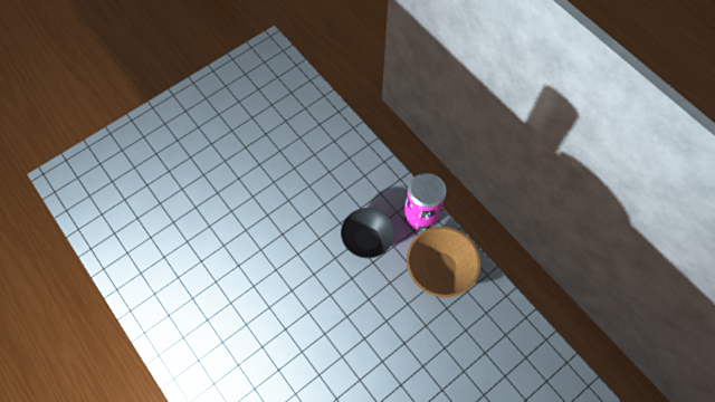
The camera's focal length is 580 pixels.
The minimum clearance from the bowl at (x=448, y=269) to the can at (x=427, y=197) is 9 mm.
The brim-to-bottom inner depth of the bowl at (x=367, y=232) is 31 mm.
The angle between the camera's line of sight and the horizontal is 66°.
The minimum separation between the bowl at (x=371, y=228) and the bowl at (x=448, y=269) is 31 mm.
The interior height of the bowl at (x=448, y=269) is 32 mm.
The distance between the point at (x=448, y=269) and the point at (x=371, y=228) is 165 mm.
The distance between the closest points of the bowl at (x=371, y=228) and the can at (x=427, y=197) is 32 mm.
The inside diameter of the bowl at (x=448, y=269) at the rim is 125 mm.
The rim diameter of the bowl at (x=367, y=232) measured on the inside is 98 mm.
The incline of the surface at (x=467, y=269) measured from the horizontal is 41°.
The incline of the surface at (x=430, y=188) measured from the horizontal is 0°.
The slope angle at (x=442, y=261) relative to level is 0°.
